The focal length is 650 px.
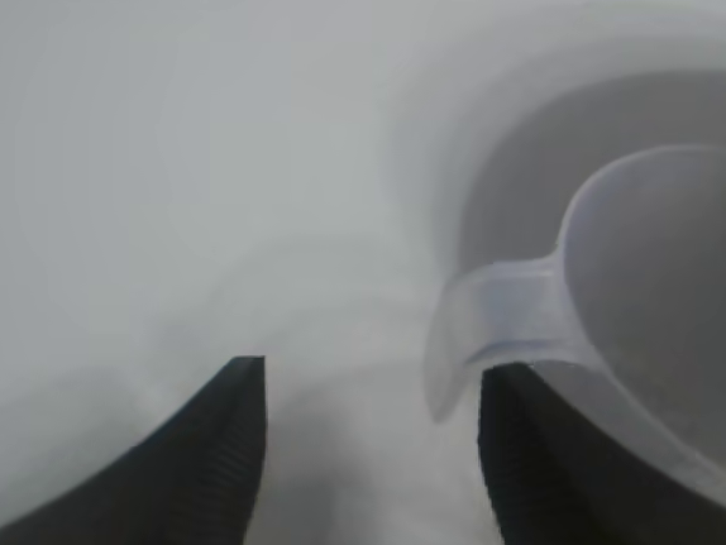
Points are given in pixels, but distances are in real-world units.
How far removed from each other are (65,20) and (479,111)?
188 mm

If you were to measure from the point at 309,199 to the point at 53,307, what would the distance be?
89 mm

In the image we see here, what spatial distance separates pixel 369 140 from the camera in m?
0.251

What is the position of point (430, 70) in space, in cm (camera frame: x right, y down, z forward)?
(2.9, -8.7, 27.8)

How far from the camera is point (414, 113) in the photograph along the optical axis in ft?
0.857

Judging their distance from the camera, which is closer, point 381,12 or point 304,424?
point 304,424

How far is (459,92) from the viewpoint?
0.269 m

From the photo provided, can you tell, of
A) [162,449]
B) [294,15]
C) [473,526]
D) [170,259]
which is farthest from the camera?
[294,15]

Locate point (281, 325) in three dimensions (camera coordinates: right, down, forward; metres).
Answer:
(-0.025, 0.016, 0.202)

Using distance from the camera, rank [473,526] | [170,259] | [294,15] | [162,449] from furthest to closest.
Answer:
[294,15]
[170,259]
[473,526]
[162,449]

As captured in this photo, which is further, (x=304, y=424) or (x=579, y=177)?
(x=579, y=177)

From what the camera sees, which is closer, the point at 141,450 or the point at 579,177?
the point at 141,450

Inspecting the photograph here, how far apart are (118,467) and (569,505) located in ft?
0.182

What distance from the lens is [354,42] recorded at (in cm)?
28.9

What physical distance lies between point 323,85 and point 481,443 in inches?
7.37

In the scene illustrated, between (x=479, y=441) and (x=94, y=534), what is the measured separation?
0.248 feet

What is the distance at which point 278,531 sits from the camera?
0.551ft

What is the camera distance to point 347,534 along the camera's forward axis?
0.168 metres

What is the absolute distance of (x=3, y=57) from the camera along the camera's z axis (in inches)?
10.81

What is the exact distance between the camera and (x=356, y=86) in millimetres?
270

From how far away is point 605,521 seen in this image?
0.069 metres

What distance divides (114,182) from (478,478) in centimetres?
15.9

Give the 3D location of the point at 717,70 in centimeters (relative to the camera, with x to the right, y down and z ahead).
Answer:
(15.4, -8.8, 27.9)
